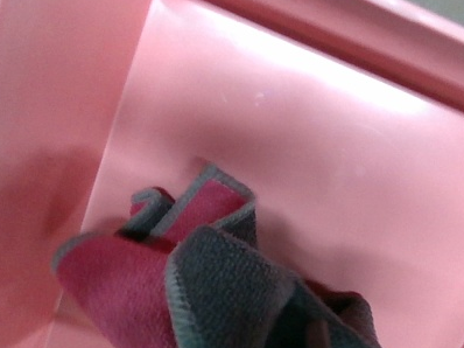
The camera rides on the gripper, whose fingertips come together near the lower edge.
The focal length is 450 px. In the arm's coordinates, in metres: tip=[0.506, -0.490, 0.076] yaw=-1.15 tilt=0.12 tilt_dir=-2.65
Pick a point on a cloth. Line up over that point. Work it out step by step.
Cloth: at (209, 294)
Going straight down, the gripper lands at: (263, 342)
Offset right in the picture ≈ -0.016 m
Offset up in the picture ≈ 0.029 m
Picture right, in the arm's axes = (cos(yaw), sin(yaw)) = (cos(-1.15), sin(-1.15)) = (0.408, -0.913)
Picture up, in the arm's axes = (-sin(yaw), cos(yaw)) = (0.913, 0.408)
Move = offset right × picture right + offset up × picture up = -0.016 × (0.408, -0.913) + 0.029 × (0.913, 0.408) = (0.020, 0.026) m
New position = tip + move = (0.506, -0.490) + (0.020, 0.026) = (0.526, -0.464) m
Length of the move = √(0.020² + 0.026²) = 0.033 m
Lined up already (within 0.02 m)? 0.033 ≥ 0.02, so no
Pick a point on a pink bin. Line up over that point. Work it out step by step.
Pink bin: at (384, 176)
Going straight down, the gripper lands at: (263, 342)
Offset right in the picture ≈ 0.061 m
Offset up in the picture ≈ 0.041 m
Picture right, in the arm's axes = (cos(yaw), sin(yaw)) = (cos(-1.15), sin(-1.15)) = (0.408, -0.913)
Picture up, in the arm's axes = (-sin(yaw), cos(yaw)) = (0.913, 0.408)
Move = offset right × picture right + offset up × picture up = 0.061 × (0.408, -0.913) + 0.041 × (0.913, 0.408) = (0.062, -0.039) m
New position = tip + move = (0.506, -0.490) + (0.062, -0.039) = (0.568, -0.529) m
Length of the move = √(0.062² + (-0.039)²) = 0.073 m
Lined up already (within 0.02 m)? 0.073 ≥ 0.02, so no
